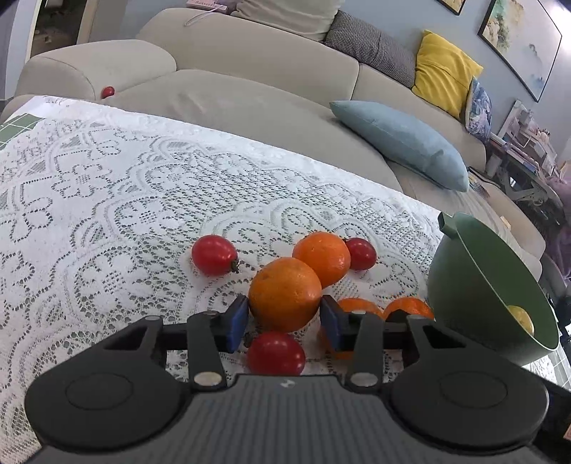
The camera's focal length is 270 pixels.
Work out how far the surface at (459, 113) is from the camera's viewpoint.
Looks like 114.3 cm.
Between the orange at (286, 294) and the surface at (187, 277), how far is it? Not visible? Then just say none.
They're about 8.0 cm apart.
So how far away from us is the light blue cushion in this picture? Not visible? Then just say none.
63.5 cm from the camera.
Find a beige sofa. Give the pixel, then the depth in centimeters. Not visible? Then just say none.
(249, 107), 53.5 cm
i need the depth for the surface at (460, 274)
Roughly 18.8 cm.
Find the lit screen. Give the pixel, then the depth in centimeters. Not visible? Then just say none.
none
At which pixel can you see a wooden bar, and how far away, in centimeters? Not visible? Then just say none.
none
